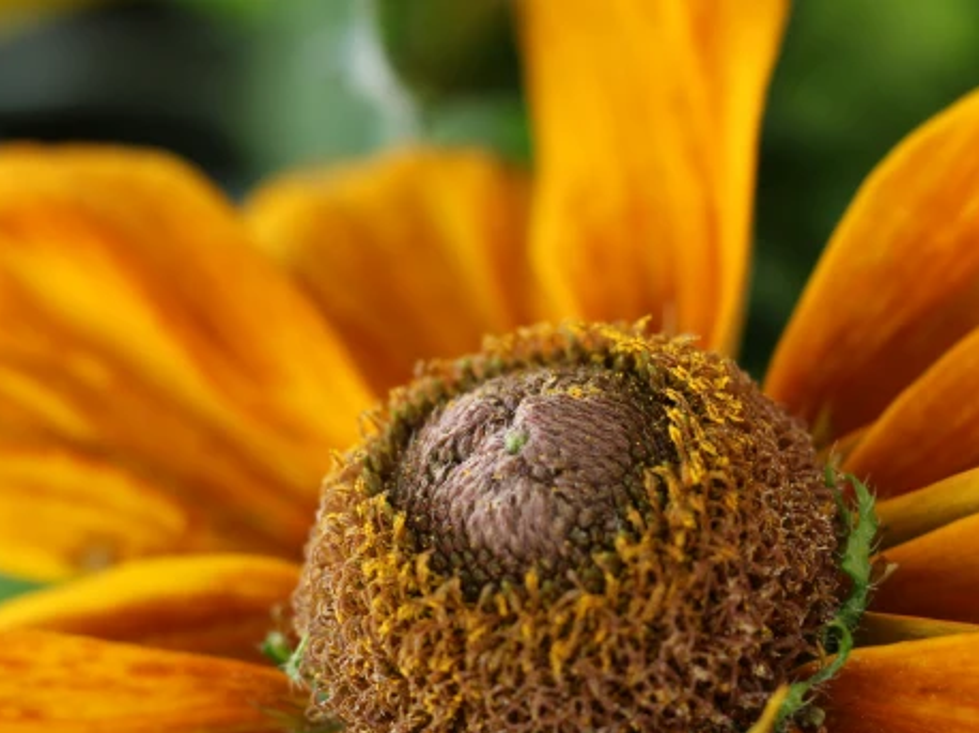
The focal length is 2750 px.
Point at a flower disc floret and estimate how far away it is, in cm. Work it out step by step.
Pixel: (563, 569)
Edges: (302, 676), (819, 462)
Size in pixels = √((819 − 302)² + (676 − 462)²) = 560 px
Real size ≈ 2.0 cm
Depth = focal length × real size ÷ size in pixels = 2750 × 2.0 ÷ 560 = 9.8 cm
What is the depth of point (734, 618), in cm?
9.7
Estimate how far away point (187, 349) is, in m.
0.124
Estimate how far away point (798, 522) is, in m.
0.100
